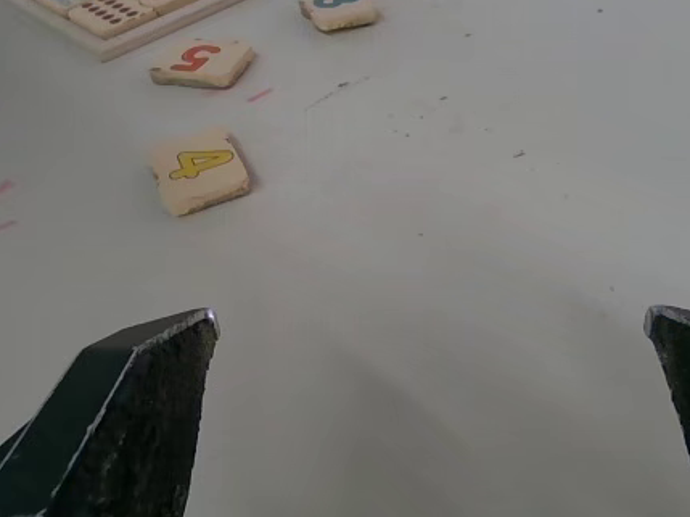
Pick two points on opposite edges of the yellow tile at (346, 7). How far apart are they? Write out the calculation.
Physical span ≈ 2.9 cm
Opposite edges: (305, 14), (371, 3)
Span in the image = √((371 - 305)² + (14 - 3)²) = 67 px
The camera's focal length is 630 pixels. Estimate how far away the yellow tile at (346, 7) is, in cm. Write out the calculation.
Distance = focal length · physical span / span in the image = 630 · 2.9 / 67 = 27.3 cm
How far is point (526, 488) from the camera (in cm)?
12.1
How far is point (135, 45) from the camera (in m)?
0.27
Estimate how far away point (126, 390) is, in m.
0.07
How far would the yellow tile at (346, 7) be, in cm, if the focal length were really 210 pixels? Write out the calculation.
Distance = focal length · physical span / span in the image = 210 · 2.9 / 67 = 9.1 cm
